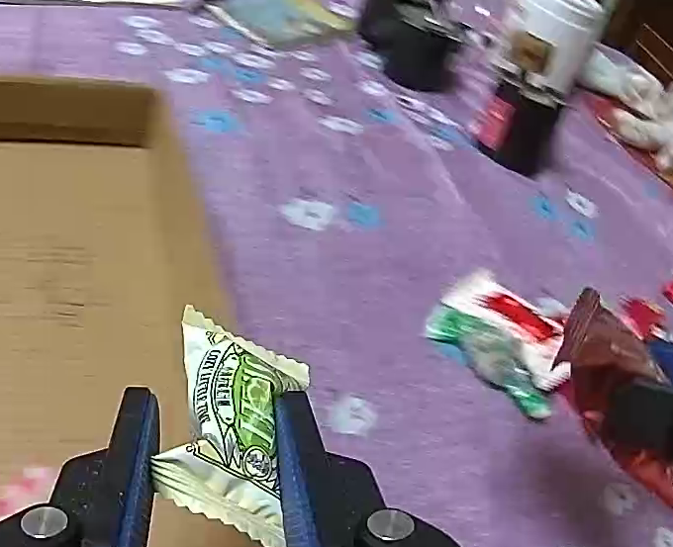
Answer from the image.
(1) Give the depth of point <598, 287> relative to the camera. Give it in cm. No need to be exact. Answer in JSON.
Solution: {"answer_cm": 37}
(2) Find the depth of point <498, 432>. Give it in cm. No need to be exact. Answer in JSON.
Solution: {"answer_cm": 26}
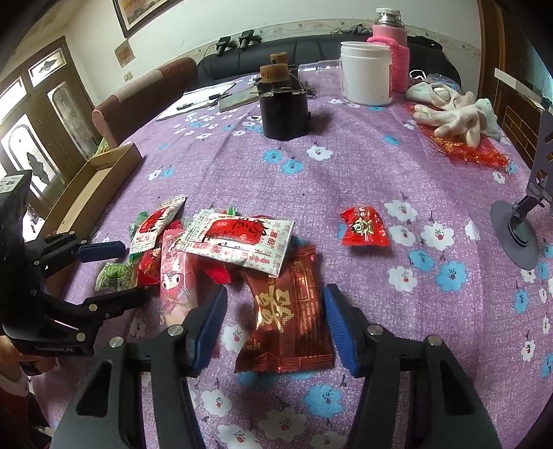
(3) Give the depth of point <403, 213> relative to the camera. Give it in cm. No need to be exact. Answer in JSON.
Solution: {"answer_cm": 15}
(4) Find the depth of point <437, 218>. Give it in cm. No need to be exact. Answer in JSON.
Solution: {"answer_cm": 13}
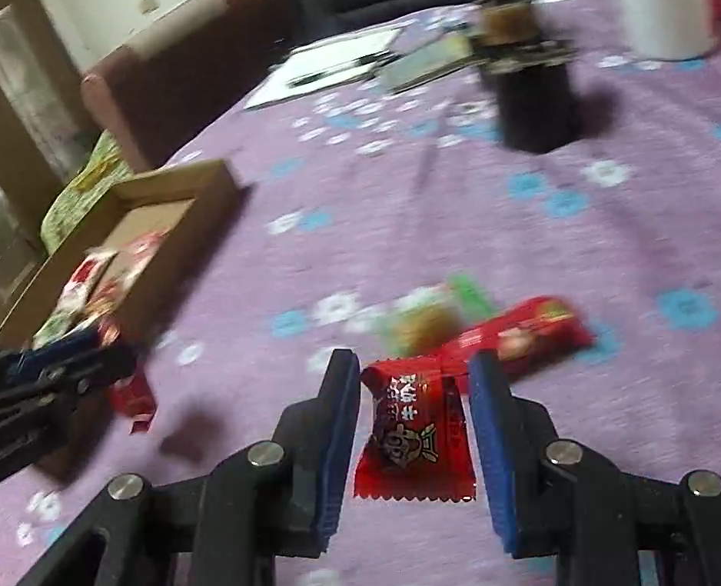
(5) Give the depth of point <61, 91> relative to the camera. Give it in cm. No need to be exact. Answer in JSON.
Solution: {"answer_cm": 268}
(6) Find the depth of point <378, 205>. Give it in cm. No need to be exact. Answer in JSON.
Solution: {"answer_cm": 31}
